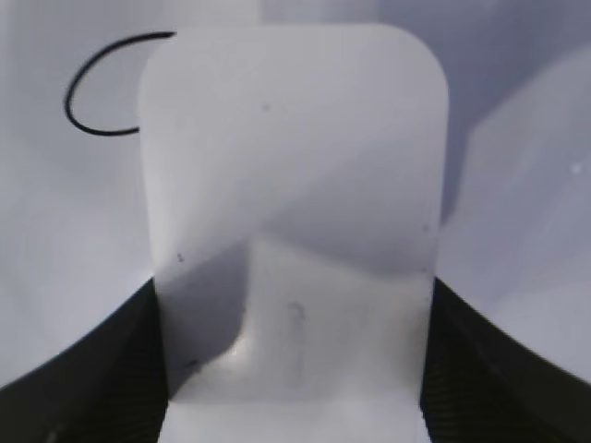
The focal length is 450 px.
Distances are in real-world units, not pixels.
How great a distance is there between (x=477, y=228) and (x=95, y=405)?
165 millimetres

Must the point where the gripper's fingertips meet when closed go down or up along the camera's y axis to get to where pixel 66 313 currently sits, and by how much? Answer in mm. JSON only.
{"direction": "down", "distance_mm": 26}

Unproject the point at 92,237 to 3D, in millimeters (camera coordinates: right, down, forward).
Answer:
(-90, 15, 200)

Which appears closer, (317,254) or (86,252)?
(317,254)

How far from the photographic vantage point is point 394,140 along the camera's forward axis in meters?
0.093

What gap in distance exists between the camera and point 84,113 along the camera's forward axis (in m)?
0.178

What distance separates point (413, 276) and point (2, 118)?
17.0cm

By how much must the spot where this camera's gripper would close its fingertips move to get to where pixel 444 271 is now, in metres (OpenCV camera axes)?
(0.067, 0.005, 0.081)

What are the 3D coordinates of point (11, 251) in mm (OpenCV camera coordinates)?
(-128, 21, 204)

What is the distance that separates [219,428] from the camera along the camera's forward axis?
0.111 metres

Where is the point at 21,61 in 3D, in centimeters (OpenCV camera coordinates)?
(-10.3, -5.4, 17.1)

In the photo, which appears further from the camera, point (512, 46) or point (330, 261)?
point (512, 46)

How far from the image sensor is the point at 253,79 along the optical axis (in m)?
0.089

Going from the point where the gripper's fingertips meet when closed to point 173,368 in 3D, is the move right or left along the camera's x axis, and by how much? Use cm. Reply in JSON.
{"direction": "left", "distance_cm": 2.8}

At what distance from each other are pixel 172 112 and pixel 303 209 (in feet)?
0.108

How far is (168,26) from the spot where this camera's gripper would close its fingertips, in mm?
109

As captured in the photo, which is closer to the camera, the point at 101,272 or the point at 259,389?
the point at 259,389

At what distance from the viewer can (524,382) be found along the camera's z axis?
0.070 meters

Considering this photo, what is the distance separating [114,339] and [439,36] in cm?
14.4

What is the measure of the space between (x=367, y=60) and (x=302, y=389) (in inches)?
3.00

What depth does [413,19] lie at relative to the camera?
16.1 centimetres

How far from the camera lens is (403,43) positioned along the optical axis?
0.088 m

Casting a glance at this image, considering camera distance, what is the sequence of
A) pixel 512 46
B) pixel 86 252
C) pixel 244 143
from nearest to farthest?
1. pixel 244 143
2. pixel 512 46
3. pixel 86 252

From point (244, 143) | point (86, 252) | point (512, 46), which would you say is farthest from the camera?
point (86, 252)

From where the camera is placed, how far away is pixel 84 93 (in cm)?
17.5

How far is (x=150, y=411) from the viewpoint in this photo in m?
0.094

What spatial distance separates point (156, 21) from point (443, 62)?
105 millimetres
